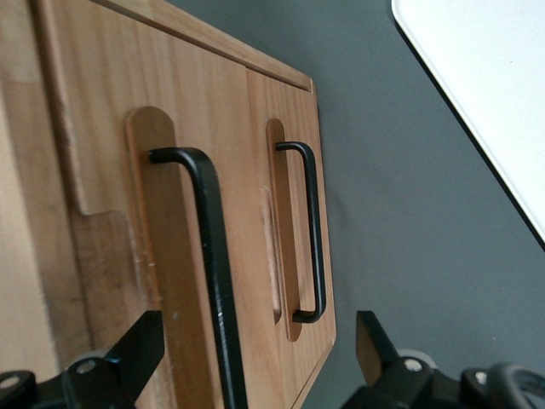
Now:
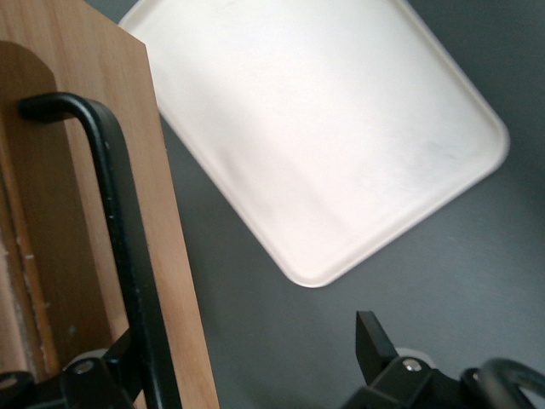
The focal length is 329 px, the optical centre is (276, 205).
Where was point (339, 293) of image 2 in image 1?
out of view
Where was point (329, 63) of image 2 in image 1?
out of view
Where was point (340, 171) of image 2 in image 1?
out of view
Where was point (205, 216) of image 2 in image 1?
[473, 202]
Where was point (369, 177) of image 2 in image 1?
out of view
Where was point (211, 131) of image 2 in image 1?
[506, 104]
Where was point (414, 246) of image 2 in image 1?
out of view
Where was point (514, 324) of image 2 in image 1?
out of view
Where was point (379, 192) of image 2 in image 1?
out of view
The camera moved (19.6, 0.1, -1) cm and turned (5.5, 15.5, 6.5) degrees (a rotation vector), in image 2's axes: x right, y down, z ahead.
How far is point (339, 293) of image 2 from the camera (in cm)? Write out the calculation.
Match in image 1: out of view, so can't triangulate
Depth by eye ≈ 37.8 cm
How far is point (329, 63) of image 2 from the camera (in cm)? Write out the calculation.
Match in image 1: out of view, so can't triangulate
Depth by eye ≈ 35.1 cm
